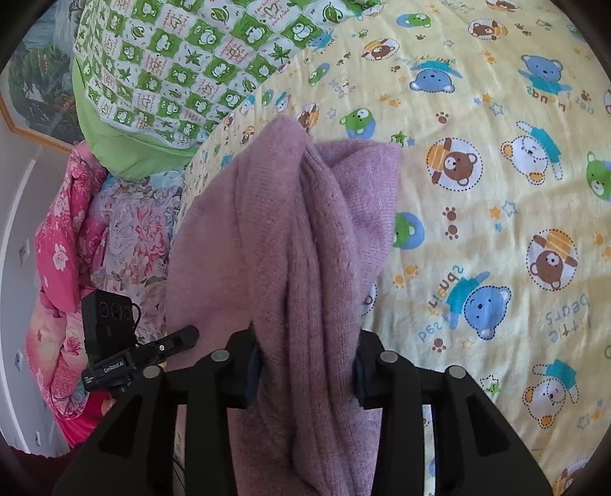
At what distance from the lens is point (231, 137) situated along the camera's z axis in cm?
30.1

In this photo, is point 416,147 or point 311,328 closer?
point 311,328

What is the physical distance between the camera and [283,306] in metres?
0.092

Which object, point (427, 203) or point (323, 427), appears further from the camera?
point (427, 203)

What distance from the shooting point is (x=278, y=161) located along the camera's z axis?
100 mm

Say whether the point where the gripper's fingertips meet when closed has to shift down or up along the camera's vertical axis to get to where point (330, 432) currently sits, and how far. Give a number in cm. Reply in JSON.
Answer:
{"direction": "down", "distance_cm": 3.8}

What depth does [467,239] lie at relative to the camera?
9.8 centimetres

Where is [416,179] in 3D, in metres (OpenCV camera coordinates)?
(0.063, -0.041, 0.116)

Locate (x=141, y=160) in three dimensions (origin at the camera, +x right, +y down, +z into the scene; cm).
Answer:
(-40.6, -22.9, 45.6)

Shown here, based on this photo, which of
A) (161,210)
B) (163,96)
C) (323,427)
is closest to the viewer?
(323,427)

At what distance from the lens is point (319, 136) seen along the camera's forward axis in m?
0.163

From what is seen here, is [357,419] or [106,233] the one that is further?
[106,233]

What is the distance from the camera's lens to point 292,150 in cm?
10.3

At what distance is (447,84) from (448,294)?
0.407 ft

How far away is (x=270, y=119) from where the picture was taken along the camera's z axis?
23.1 cm

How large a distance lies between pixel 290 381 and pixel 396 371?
43mm

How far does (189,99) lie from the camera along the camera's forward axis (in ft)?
0.931

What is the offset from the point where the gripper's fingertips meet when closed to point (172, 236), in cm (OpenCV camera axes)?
(-31.0, -7.4, 36.6)

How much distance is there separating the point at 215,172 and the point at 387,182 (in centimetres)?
27.8

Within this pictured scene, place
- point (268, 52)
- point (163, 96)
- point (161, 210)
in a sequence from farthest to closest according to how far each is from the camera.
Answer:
point (161, 210) → point (163, 96) → point (268, 52)

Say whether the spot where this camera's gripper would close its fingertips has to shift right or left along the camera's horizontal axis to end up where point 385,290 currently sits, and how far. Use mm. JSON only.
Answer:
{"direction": "right", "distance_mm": 46}

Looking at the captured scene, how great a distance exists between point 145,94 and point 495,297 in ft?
1.547

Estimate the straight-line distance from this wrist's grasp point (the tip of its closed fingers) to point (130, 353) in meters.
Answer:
0.158

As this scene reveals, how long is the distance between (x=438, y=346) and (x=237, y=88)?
37.6 centimetres

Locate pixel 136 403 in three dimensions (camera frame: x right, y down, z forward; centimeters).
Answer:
(-5.6, 5.1, 5.1)

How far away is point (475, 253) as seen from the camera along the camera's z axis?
0.310 feet

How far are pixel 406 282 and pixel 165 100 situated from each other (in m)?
0.415
